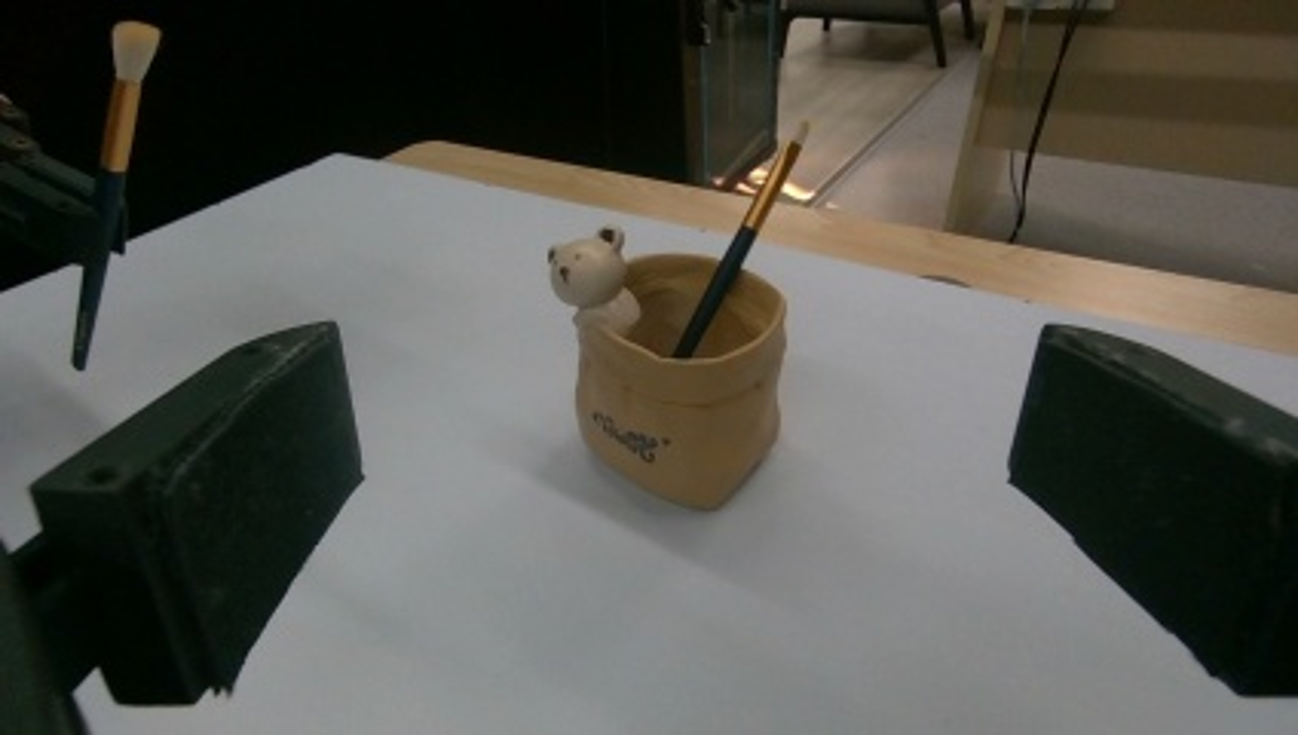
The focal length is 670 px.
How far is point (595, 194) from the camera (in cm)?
55.5
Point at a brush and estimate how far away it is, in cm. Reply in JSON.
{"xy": [136, 38], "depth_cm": 20.1}
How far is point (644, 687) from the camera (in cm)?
21.1
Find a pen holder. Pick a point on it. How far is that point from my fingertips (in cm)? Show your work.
Where the fingertips would meet: at (699, 405), depth ≈ 11.2 cm
Pen holder: at (678, 418), depth ≈ 23.4 cm
Forward = object depth - fingertip depth = 23.4 - 11.2 = 12.2 cm
Right of the fingertips ≈ 0.2 cm
Down from the fingertips ≈ 1.1 cm
Distance = √(forward² + right² + down²) = √(12.2² + 0.2² + 1.1²) = 12.3 cm
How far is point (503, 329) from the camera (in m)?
0.38
